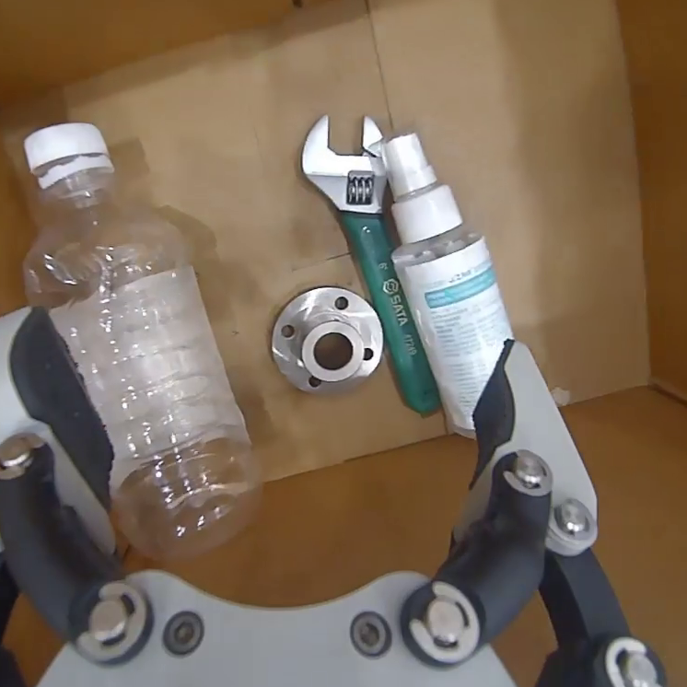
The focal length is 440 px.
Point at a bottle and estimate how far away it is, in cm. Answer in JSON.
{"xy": [110, 273], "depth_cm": 16.6}
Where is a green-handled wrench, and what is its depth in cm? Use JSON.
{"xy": [353, 181], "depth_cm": 20.1}
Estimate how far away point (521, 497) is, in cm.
7.7
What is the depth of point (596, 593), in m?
0.072
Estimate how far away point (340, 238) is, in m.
0.215
